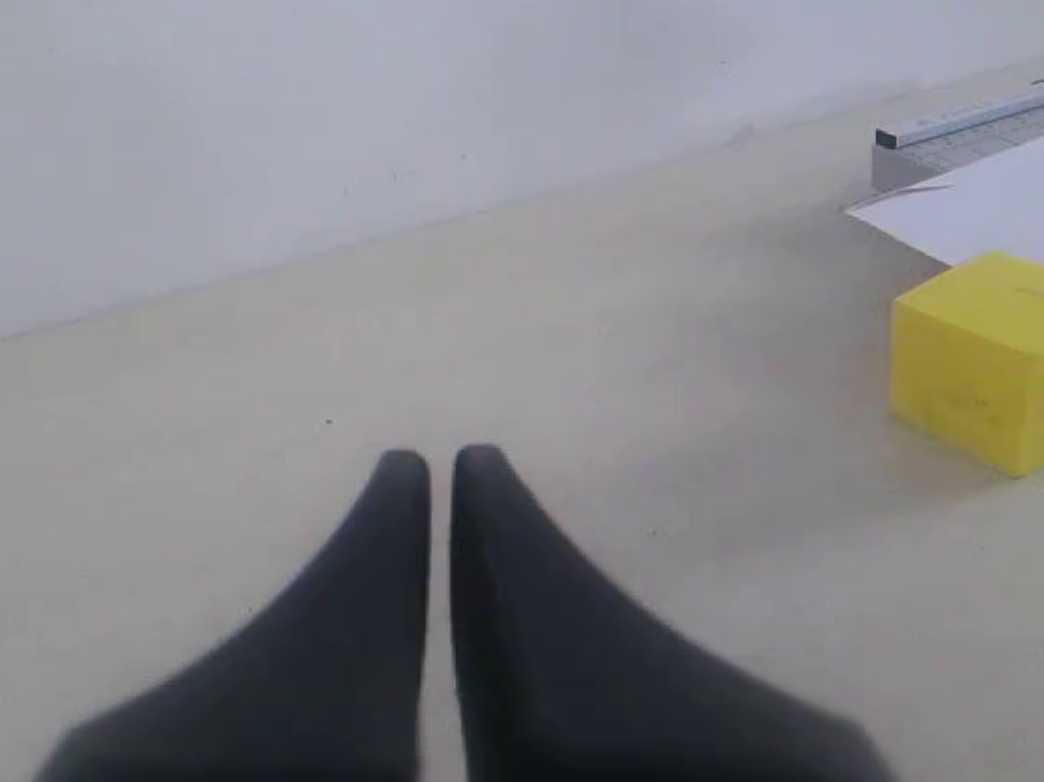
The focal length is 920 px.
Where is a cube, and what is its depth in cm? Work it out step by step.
Pixel: (973, 363)
Endpoints: (965, 262), (965, 452)
Apparent span = 452 - 262 = 190 px
Real span ≈ 8.1 cm
Distance = focal length × real span / apparent span = 920 × 8.1 / 190 = 39.2 cm
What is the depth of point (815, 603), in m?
0.331
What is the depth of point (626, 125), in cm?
70.6
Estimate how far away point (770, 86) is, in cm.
71.9
